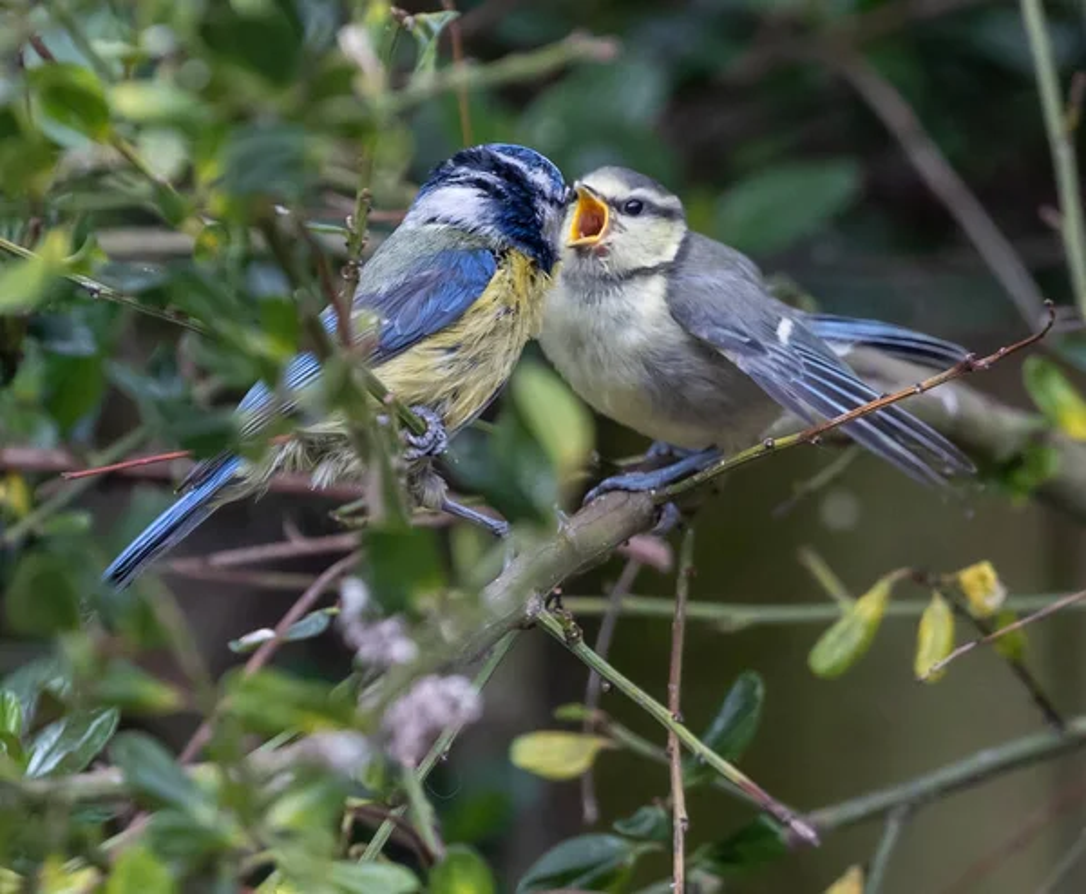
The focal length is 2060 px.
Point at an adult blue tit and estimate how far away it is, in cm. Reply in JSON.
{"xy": [417, 332], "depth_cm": 37.8}
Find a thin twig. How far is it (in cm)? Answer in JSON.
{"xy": [849, 417], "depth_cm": 31.1}
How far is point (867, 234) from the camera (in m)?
0.550
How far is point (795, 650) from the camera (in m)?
0.523
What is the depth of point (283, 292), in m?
0.247
